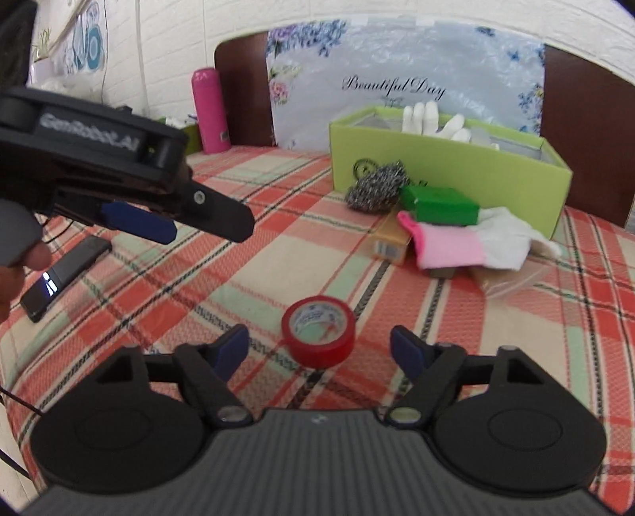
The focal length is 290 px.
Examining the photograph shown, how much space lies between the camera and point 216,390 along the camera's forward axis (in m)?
0.065

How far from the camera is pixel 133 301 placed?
0.734 feet

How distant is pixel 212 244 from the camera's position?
0.965 feet

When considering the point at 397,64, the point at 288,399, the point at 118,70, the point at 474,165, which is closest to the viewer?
the point at 288,399

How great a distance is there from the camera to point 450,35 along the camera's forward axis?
0.311m

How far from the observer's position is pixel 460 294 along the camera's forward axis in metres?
0.216

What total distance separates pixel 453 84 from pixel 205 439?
1.570 ft

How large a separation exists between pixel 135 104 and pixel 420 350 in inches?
43.93

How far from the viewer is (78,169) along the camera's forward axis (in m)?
0.063

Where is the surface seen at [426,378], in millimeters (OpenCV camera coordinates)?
(30, 33, 72)

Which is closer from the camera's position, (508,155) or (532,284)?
(532,284)

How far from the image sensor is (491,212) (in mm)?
244

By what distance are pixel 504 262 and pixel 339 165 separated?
222 millimetres

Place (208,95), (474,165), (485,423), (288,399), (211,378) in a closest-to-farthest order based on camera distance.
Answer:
(485,423) < (211,378) < (288,399) < (474,165) < (208,95)

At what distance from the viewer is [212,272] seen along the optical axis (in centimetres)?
25.5

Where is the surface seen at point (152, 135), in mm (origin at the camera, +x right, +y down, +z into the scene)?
(-47, -35, 70)

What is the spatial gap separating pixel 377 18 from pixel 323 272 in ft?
1.363

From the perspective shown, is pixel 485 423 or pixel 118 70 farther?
pixel 118 70

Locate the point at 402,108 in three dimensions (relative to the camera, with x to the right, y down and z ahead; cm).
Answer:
(13.4, -23.6, 41.6)

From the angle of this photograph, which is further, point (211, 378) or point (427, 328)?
point (427, 328)

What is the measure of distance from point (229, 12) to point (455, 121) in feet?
1.750

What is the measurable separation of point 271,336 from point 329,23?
0.493 meters

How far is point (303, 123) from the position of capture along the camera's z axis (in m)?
0.520
